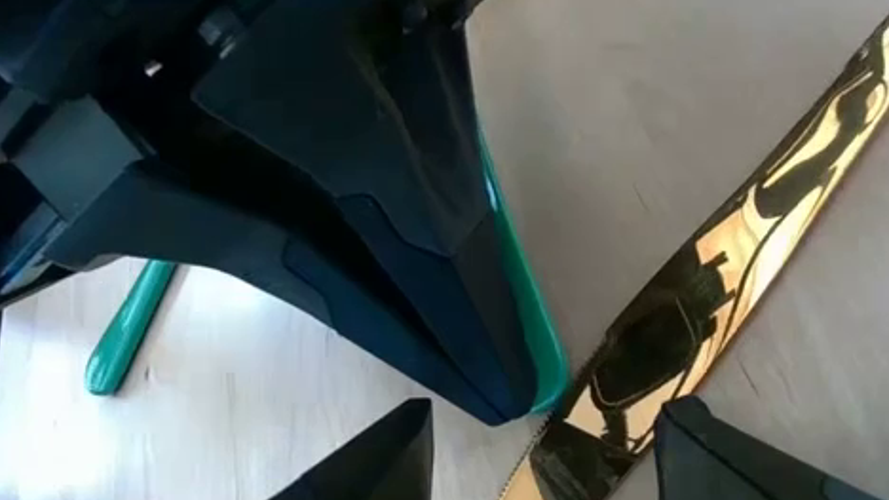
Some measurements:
Distance from the fingertips to the knife near (605,432): 1.5 cm.
In the pointing direction, the distance still to close between the jaws and the green-handled utensil near (124,335) is 9.9 cm.
To be in line with the green-handled utensil near (124,335), the fingertips should slide 13.7 cm left.
